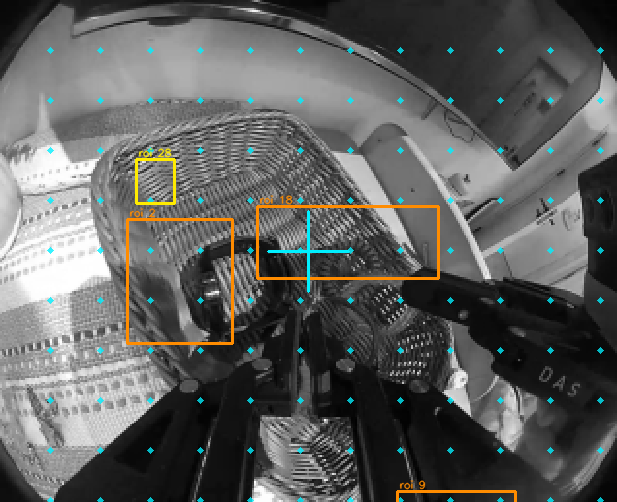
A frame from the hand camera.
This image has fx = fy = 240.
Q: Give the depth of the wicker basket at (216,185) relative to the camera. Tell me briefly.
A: The wicker basket at (216,185) sits about 19.9 centimetres away.
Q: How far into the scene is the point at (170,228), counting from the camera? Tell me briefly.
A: Maybe 16.6 centimetres.
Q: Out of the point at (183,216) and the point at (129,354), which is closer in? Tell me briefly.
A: I'd say the point at (129,354).
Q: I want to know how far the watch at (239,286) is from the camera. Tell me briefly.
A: Depth: 16.5 centimetres.
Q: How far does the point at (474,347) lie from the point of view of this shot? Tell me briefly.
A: It's roughly 24.6 centimetres from the lens.
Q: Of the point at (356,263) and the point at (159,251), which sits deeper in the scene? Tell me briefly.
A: It's the point at (356,263).
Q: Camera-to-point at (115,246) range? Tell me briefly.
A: That's 9.4 centimetres.
